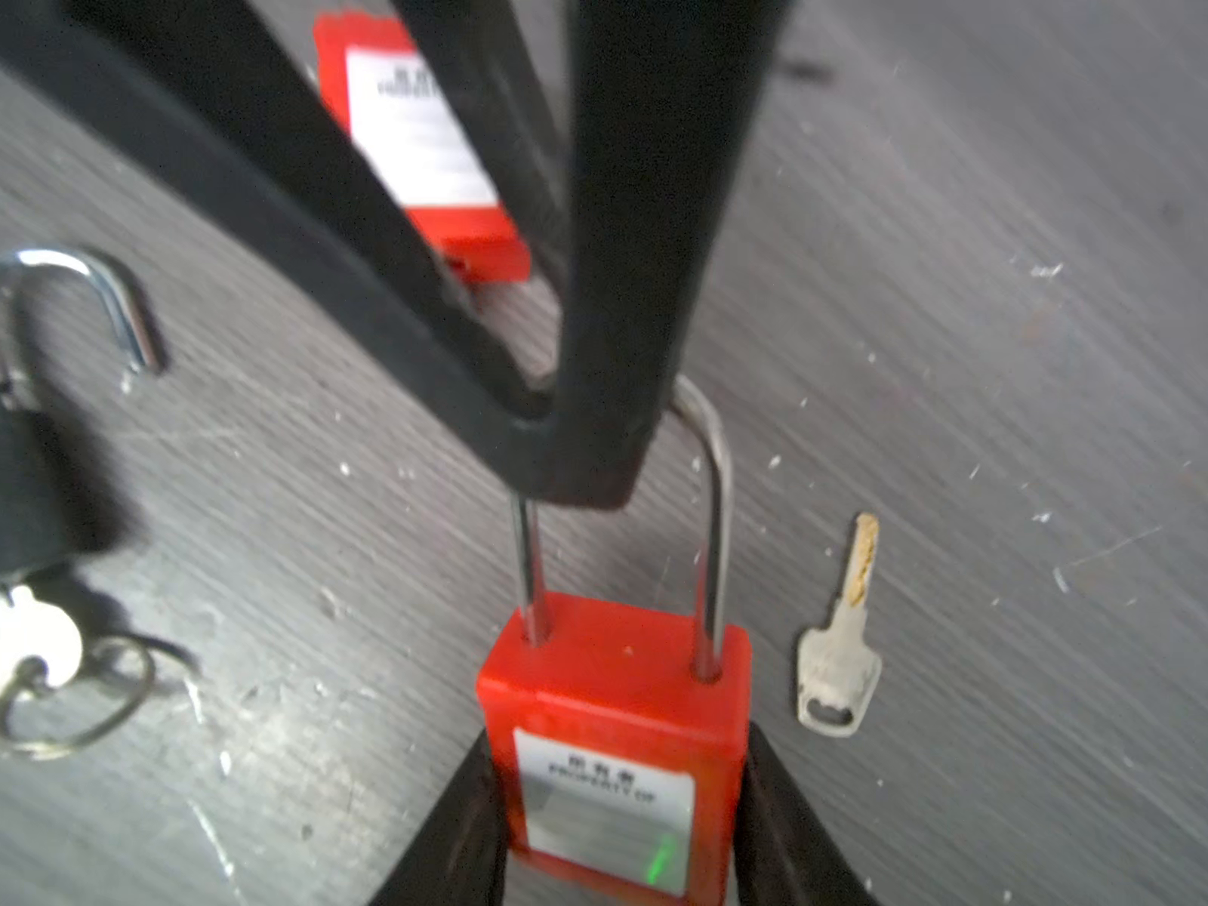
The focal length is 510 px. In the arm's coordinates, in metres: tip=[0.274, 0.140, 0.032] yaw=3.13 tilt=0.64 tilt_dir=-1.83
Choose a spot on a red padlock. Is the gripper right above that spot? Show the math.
Red padlock: pixel (609, 674)
Where the gripper would land: (614, 746)
Offset right in the picture ≈ -0.004 m
Offset up in the picture ≈ 0.017 m
Picture right, in the arm's axes = (cos(yaw), sin(yaw)) = (cos(3.13), sin(3.13)) = (-1.000, 0.012)
Picture up, in the arm's axes = (-sin(yaw), cos(yaw)) = (-0.012, -1.000)
Move = offset right × picture right + offset up × picture up = -0.004 × (-1.000, 0.012) + 0.017 × (-0.012, -1.000) = (0.004, -0.017) m
Goal = tip + move = (0.274, 0.140) + (0.004, -0.017) = (0.278, 0.123) m
Distance to move = √(0.004² + (-0.017)²) = 0.017 m
Lined up (within 0.02 m)? 0.017 < 0.02, so yes
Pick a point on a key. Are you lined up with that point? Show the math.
Key: pixel (838, 651)
Where the gripper would land: (614, 746)
Offset right in the picture ≈ 0.062 m
Offset up in the picture ≈ 0.009 m
Picture right, in the arm's axes = (cos(yaw), sin(yaw)) = (cos(3.13), sin(3.13)) = (-1.000, 0.012)
Picture up, in the arm's axes = (-sin(yaw), cos(yaw)) = (-0.012, -1.000)
Move = offset right × picture right + offset up × picture up = 0.062 × (-1.000, 0.012) + 0.009 × (-0.012, -1.000) = (-0.062, -0.008) m
Goal = tip + move = (0.274, 0.140) + (-0.062, -0.008) = (0.212, 0.132) m
Distance to move = √((-0.062)² + (-0.008)²) = 0.063 m
Lined up (within 0.02 m)? 0.063 ≥ 0.02, so no
